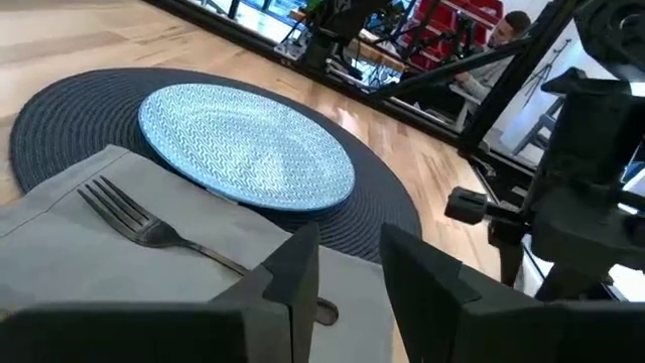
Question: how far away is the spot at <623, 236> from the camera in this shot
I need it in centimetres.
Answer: 24.4 centimetres or so.

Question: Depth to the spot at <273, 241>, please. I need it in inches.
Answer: About 9.4 inches.

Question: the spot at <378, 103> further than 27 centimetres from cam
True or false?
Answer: true

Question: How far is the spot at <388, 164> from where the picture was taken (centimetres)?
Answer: About 46.8 centimetres.

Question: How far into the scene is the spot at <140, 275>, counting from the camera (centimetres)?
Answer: The spot at <140, 275> sits about 18.0 centimetres away.

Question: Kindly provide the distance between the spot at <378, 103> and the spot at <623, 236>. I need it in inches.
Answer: It's about 18.8 inches.

